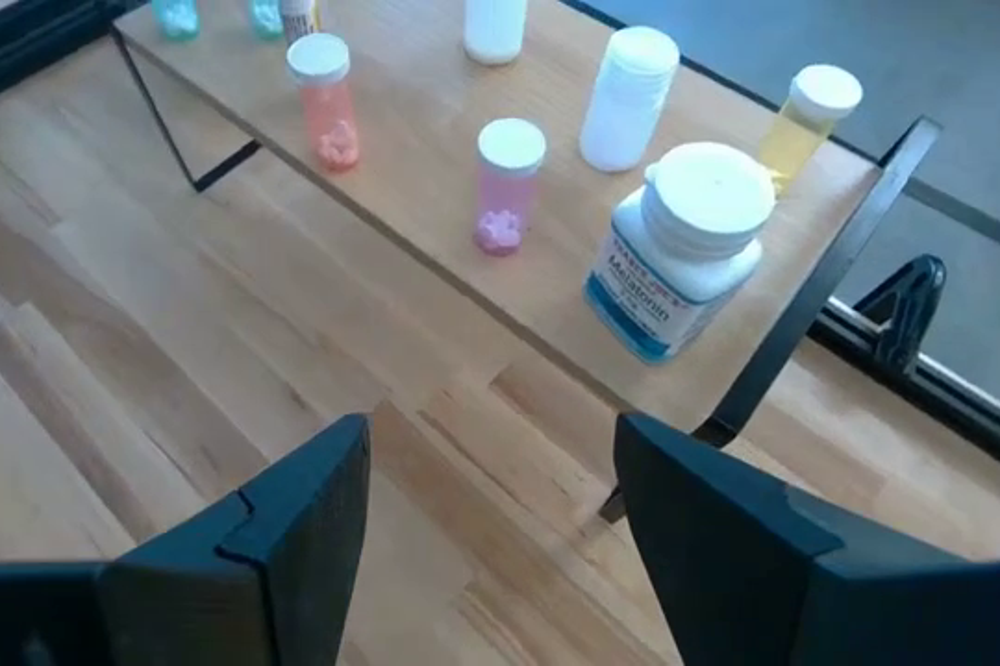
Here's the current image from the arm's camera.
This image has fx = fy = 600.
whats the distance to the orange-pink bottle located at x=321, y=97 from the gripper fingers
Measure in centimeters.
Approximately 20.9cm
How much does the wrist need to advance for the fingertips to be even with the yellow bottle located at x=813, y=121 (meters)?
Approximately 0.176m
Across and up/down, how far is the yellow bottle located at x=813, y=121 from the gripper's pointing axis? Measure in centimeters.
Right by 14.7cm / up by 5.2cm
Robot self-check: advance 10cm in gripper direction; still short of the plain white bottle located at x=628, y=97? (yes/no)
Yes
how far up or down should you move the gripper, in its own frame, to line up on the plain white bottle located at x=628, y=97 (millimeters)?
Up by 61mm
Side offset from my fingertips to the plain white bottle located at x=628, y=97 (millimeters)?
Right by 71mm
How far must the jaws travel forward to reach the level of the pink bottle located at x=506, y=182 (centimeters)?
Approximately 14.6cm
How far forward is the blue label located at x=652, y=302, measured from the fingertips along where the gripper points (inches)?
Approximately 4.7in
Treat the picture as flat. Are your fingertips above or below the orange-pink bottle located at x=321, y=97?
Below
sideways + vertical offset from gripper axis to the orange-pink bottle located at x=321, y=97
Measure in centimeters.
Left by 6.6cm / up by 6.1cm
